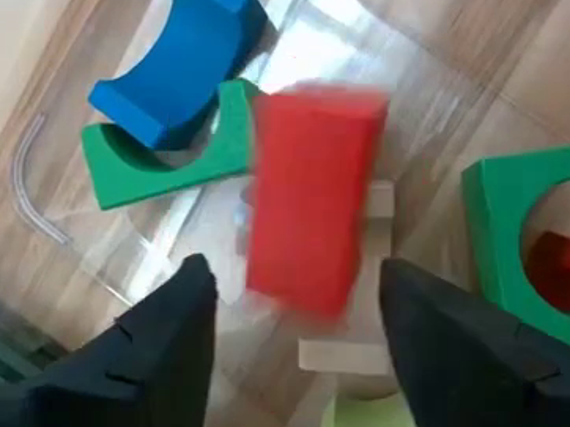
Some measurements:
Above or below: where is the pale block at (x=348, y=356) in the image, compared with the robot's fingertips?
Below.
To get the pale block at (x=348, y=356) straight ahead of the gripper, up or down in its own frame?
Down.
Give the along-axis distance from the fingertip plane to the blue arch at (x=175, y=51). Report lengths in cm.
Approx. 9.0 centimetres.
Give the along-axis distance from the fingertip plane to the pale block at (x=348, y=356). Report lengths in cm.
Approx. 5.1 centimetres.
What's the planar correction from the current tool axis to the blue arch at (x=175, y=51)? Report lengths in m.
0.037 metres to the left; 0.042 metres up.
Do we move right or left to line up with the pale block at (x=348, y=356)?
Right.
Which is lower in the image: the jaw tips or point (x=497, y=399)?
Point (x=497, y=399).
